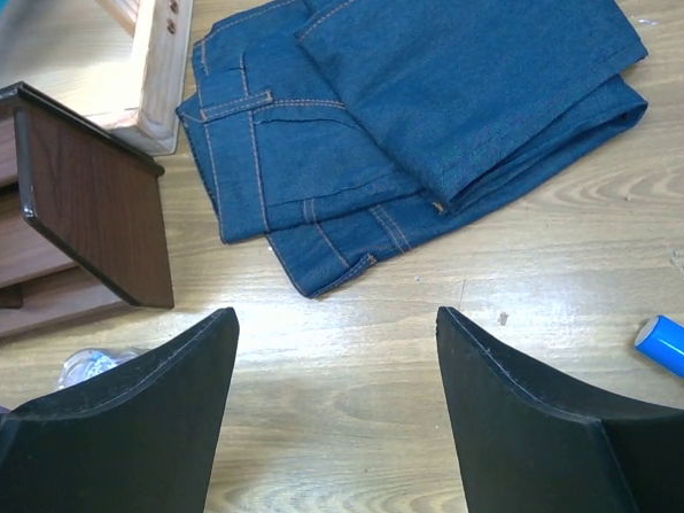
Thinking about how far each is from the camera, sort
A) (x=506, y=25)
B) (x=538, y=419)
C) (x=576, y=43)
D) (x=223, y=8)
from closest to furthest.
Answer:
(x=538, y=419) → (x=576, y=43) → (x=506, y=25) → (x=223, y=8)

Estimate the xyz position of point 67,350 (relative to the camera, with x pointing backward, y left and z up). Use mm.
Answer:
(-392, 238, -82)

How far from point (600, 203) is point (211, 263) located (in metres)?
0.303

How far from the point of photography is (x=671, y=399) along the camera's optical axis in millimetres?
281

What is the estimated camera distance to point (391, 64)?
13.53 inches

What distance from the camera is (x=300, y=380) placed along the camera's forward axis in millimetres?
340

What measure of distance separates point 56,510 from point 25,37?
1.857ft

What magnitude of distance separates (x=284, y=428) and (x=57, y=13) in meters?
0.475

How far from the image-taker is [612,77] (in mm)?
299

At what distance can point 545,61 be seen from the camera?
311mm

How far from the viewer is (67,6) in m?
0.469

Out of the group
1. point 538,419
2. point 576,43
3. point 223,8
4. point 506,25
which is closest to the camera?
point 538,419

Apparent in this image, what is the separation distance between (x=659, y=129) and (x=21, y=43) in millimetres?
598

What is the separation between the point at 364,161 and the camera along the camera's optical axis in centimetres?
34.8

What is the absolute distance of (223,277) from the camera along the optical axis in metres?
0.372

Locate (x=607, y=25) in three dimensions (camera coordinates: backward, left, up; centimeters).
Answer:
(-30.9, -18.6, 16.2)

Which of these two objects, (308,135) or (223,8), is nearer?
(308,135)

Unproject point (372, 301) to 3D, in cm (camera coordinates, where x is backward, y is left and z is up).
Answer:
(-34.0, -2.3, -3.4)

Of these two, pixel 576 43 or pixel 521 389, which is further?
pixel 576 43

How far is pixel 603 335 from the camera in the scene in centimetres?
29.8

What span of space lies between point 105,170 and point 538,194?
32.0cm

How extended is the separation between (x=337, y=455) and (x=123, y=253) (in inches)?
8.40

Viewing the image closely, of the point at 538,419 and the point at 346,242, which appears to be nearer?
the point at 538,419
